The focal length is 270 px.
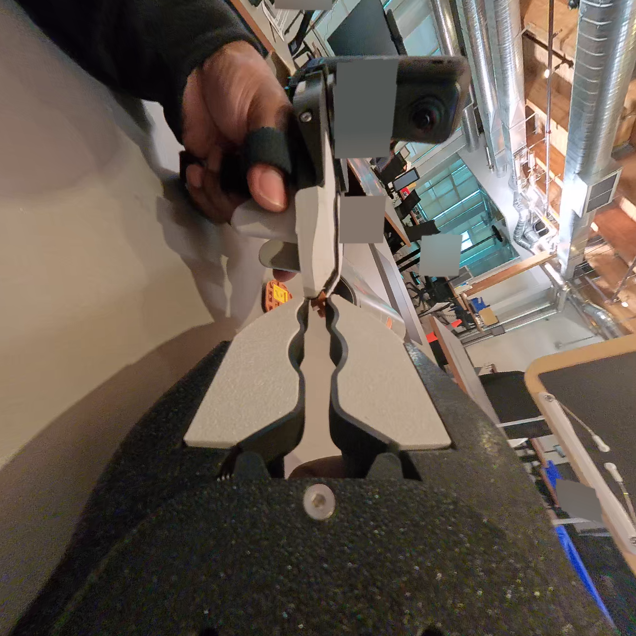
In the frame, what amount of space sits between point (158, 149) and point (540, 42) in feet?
20.043

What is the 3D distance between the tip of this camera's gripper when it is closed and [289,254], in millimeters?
59

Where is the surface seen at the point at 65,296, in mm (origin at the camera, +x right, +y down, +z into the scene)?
(-113, -9, 119)

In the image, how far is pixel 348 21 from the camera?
12.330 feet

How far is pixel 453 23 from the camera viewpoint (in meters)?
4.602

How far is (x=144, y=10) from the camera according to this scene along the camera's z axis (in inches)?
6.46

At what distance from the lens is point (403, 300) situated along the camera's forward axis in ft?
2.153

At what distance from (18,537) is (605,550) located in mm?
2827

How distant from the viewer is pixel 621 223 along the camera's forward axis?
422.4cm

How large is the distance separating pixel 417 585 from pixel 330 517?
0.62 inches

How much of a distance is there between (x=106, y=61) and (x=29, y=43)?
0.038 meters

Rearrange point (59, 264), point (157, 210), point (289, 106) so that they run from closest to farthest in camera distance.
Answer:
point (59, 264), point (289, 106), point (157, 210)

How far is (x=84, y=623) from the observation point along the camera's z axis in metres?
0.037

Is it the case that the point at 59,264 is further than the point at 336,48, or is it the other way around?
the point at 336,48

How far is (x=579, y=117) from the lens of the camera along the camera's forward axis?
9.047 ft

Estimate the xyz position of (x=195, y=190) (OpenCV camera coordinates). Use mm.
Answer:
(-87, -91, 189)

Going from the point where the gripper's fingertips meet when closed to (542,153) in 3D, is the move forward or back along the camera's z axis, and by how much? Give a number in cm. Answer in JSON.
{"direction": "forward", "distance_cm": 479.0}

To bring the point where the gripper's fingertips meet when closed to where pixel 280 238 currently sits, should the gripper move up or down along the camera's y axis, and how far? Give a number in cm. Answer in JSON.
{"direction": "up", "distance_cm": 3.5}

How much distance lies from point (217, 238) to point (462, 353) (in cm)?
224.0

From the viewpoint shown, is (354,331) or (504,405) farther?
(504,405)

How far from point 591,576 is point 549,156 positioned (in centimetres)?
575.2

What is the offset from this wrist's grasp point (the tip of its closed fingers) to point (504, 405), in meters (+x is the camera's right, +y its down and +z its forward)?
(1.612, 0.765, 2.157)

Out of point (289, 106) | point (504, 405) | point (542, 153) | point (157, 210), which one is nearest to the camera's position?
point (289, 106)

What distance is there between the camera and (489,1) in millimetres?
3523

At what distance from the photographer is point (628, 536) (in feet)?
1.148

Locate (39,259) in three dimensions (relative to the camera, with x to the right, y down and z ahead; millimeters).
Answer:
(-123, -26, 118)

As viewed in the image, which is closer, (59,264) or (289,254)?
(59,264)
